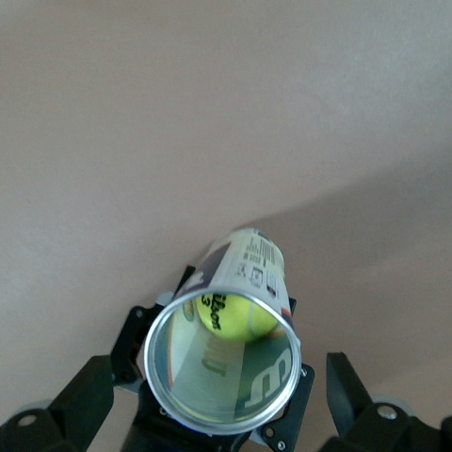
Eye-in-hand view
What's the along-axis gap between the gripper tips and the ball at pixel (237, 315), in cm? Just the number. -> 8.3
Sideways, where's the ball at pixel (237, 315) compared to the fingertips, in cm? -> right 0.7
